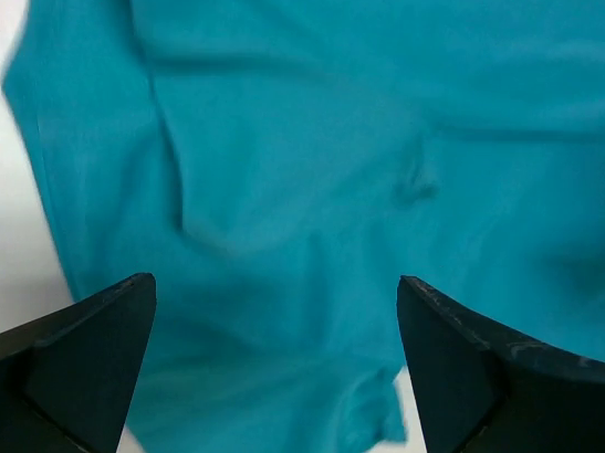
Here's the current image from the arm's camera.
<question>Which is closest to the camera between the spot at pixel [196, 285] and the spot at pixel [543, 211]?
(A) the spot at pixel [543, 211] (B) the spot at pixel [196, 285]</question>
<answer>B</answer>
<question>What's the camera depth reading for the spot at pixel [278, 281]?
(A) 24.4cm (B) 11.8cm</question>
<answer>A</answer>
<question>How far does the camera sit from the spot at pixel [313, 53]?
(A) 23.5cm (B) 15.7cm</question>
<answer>A</answer>
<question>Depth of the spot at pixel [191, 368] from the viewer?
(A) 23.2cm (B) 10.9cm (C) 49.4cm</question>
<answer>A</answer>
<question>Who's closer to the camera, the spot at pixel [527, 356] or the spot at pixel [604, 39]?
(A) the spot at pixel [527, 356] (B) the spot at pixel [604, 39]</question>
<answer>A</answer>
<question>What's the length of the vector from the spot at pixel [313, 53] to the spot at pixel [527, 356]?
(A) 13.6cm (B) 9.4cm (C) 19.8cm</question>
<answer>C</answer>
